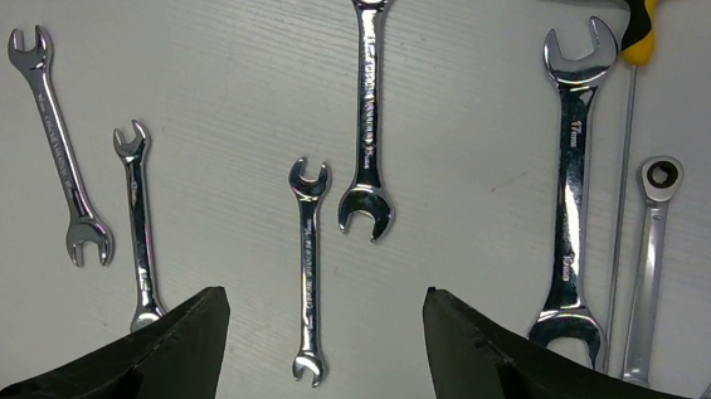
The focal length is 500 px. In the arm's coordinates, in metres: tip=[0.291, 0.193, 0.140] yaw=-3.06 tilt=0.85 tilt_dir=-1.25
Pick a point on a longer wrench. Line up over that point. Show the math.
Longer wrench: pixel (368, 95)
Where the gripper would land: (389, 256)
Error right in the image ≈ -0.012 m
Error up in the image ≈ 0.090 m
Image right, in the arm's axes = (cos(yaw), sin(yaw)) = (cos(-3.06), sin(-3.06)) = (-0.997, -0.082)
Image up, in the arm's axes = (-sin(yaw), cos(yaw)) = (0.082, -0.997)
Move = error right · image right + error up · image up = -0.012 · (-0.997, -0.082) + 0.090 · (0.082, -0.997) = (0.019, -0.089) m
Target = tip + move = (0.291, 0.193) + (0.019, -0.089) = (0.310, 0.104) m
Distance to move = √(0.019² + (-0.089)²) = 0.091 m
Already lined up (within 0.02 m)? 0.091 ≥ 0.02, so no
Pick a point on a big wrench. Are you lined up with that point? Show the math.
Big wrench: pixel (573, 181)
Where the gripper would land: (389, 256)
Error right in the image ≈ 0.094 m
Error up in the image ≈ 0.040 m
Image right, in the arm's axes = (cos(yaw), sin(yaw)) = (cos(-3.06), sin(-3.06)) = (-0.997, -0.082)
Image up, in the arm's axes = (-sin(yaw), cos(yaw)) = (0.082, -0.997)
Move = error right · image right + error up · image up = 0.094 · (-0.997, -0.082) + 0.040 · (0.082, -0.997) = (-0.090, -0.048) m
Target = tip + move = (0.291, 0.193) + (-0.090, -0.048) = (0.201, 0.145) m
Distance to move = √((-0.090)² + (-0.048)²) = 0.102 m
Lined up (within 0.02 m)? 0.102 ≥ 0.02, so no
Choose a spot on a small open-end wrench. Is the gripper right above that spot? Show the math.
Small open-end wrench: pixel (308, 267)
Where the gripper would land: (389, 256)
Error right in the image ≈ -0.048 m
Error up in the image ≈ -0.007 m
Image right, in the arm's axes = (cos(yaw), sin(yaw)) = (cos(-3.06), sin(-3.06)) = (-0.997, -0.082)
Image up, in the arm's axes = (-sin(yaw), cos(yaw)) = (0.082, -0.997)
Move = error right · image right + error up · image up = -0.048 · (-0.997, -0.082) + (-0.007) · (0.082, -0.997) = (0.047, 0.011) m
Target = tip + move = (0.291, 0.193) + (0.047, 0.011) = (0.338, 0.204) m
Distance to move = √(0.047² + 0.011²) = 0.048 m
Lined up (within 0.02 m)? 0.048 ≥ 0.02, so no
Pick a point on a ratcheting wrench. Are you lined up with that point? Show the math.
Ratcheting wrench: pixel (648, 271)
Where the gripper would land: (389, 256)
Error right in the image ≈ 0.130 m
Error up in the image ≈ -0.006 m
Image right, in the arm's axes = (cos(yaw), sin(yaw)) = (cos(-3.06), sin(-3.06)) = (-0.997, -0.082)
Image up, in the arm's axes = (-sin(yaw), cos(yaw)) = (0.082, -0.997)
Move = error right · image right + error up · image up = 0.130 · (-0.997, -0.082) + (-0.006) · (0.082, -0.997) = (-0.130, -0.005) m
Target = tip + move = (0.291, 0.193) + (-0.130, -0.005) = (0.161, 0.188) m
Distance to move = √((-0.130)² + (-0.005)²) = 0.130 m
Lined up (within 0.02 m)? 0.130 ≥ 0.02, so no
